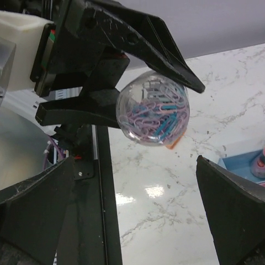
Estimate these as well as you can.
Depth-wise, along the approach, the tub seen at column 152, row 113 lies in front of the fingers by 4.3 centimetres.
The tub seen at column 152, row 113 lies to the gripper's right.
